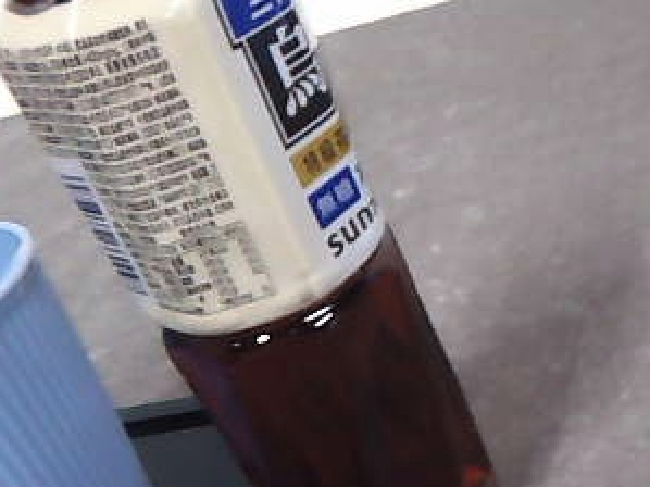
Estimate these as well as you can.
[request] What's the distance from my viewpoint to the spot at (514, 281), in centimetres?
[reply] The depth is 37.1 cm.
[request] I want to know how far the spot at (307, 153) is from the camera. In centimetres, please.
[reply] The camera is 20.4 cm from the spot at (307, 153).
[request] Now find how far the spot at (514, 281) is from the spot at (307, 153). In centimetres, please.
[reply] Just about 18.7 cm.
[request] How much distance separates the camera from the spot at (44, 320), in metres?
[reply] Close to 0.260 m.
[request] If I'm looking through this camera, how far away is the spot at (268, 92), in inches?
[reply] Close to 7.7 in.
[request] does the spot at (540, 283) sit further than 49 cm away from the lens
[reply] no
